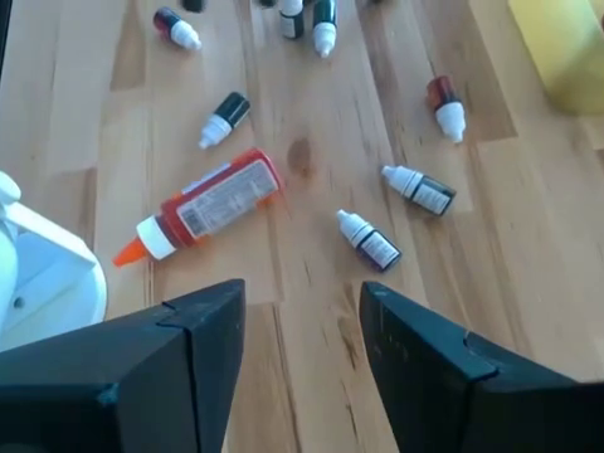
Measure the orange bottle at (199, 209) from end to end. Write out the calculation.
True span ≈ 12.7 cm
Edges: (115, 262), (272, 165)
Span in pixels = √((272 − 115)² + (262 − 165)²) = 185 px
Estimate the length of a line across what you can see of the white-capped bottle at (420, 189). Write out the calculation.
True span ≈ 4.7 cm
Edges: (383, 171), (449, 204)
Span in pixels = √((449 − 383)² + (204 − 171)²) = 74 px
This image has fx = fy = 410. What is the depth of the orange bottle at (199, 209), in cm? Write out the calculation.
Depth = focal length × true span / span in pixels = 410 × 12.7 / 185 = 28.1 cm
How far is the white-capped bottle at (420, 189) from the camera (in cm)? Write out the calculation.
Depth = focal length × true span / span in pixels = 410 × 4.7 / 74 = 26.0 cm
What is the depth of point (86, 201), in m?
0.307
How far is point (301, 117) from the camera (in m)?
0.307
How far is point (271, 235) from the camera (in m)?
0.280
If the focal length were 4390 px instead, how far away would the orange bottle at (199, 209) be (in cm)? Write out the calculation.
Depth = focal length × true span / span in pixels = 4390 × 12.7 / 185 = 301.4 cm
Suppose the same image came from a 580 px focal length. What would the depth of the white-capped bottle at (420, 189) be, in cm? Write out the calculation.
Depth = focal length × true span / span in pixels = 580 × 4.7 / 74 = 36.8 cm
